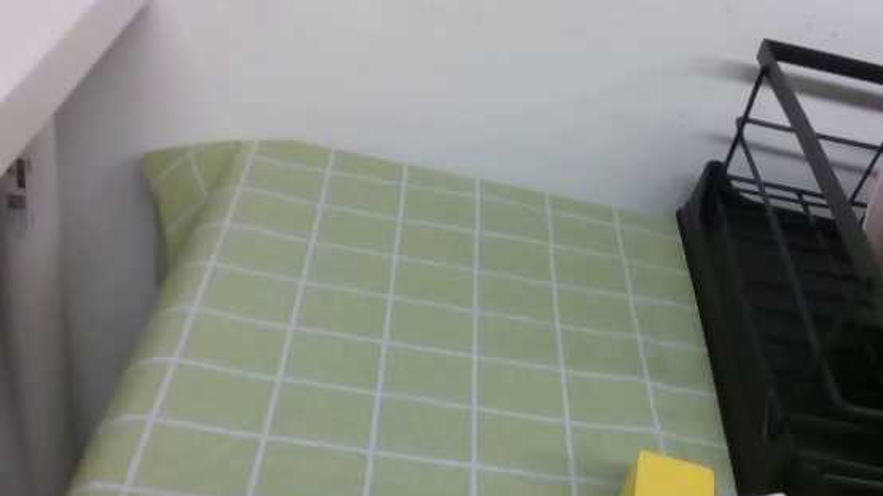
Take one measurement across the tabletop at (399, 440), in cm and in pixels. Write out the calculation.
Real span ≈ 31.3 cm
Endpoints: (91, 440), (724, 440)
Span in pixels = 724 − 91 = 633 px
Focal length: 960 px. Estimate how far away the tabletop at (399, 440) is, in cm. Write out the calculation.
Distance = focal length × real span ÷ span in pixels = 960 × 31.3 ÷ 633 = 47.5 cm
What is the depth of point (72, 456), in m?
0.778
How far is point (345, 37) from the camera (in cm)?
63.4
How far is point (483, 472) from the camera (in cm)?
45.6
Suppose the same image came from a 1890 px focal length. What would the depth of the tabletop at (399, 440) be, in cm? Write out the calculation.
Distance = focal length × real span ÷ span in pixels = 1890 × 31.3 ÷ 633 = 93.5 cm
